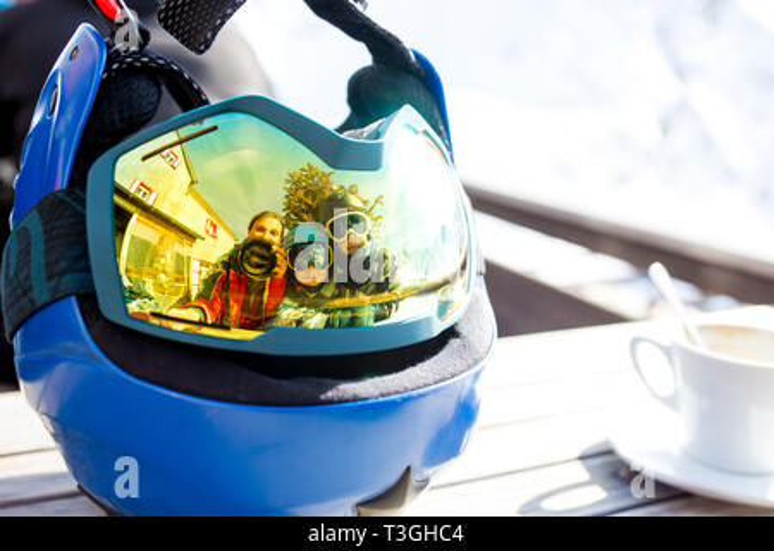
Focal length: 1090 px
Operator: How long is the mirrored gold lens at its longest point?
A: 0.496m B: 0.165m C: 0.286m
Robot: B
Operator: how far away is the mirrored gold lens from the camera in this shot
A: 0.506m B: 0.802m
Robot: A
